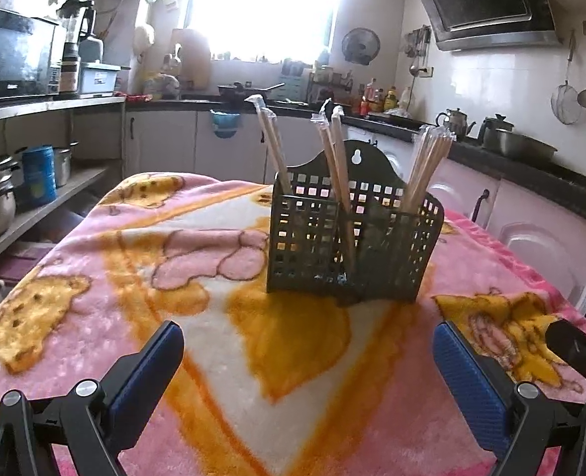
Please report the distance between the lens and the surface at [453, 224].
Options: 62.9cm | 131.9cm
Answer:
62.9cm
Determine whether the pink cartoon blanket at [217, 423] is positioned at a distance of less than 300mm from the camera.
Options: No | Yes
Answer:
Yes
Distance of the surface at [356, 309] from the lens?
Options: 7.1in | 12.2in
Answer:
12.2in
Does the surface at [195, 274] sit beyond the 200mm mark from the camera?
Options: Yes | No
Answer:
Yes
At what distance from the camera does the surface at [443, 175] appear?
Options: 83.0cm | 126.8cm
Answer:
83.0cm
